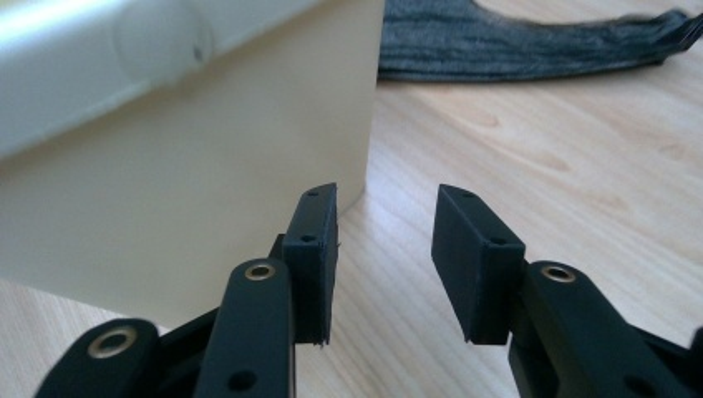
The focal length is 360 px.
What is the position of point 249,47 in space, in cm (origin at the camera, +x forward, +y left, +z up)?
(8.4, 2.4, 3.5)

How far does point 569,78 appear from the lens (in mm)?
258

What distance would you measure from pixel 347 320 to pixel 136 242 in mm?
107

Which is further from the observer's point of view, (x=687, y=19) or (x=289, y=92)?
(x=687, y=19)

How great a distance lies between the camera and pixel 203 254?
0.13 metres

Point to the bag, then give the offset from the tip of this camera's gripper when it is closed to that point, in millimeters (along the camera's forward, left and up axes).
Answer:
[514,42], offset (152, -112, 122)

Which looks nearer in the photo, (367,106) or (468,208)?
(468,208)

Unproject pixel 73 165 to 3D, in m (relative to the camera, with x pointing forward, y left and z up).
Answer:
(0.073, 0.056, 0.007)

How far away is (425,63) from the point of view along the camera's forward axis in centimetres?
25.9

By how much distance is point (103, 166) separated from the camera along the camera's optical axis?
77 millimetres

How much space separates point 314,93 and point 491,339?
0.09 m

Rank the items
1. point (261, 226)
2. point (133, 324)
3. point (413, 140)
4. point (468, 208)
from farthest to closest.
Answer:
1. point (413, 140)
2. point (261, 226)
3. point (468, 208)
4. point (133, 324)

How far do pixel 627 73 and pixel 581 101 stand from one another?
50 millimetres

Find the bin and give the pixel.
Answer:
(166, 181)

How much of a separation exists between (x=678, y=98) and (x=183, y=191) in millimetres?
315

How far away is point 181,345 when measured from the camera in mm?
64

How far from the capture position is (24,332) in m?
0.17

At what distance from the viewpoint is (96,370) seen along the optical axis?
50mm

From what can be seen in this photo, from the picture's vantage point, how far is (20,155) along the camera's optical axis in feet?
0.21
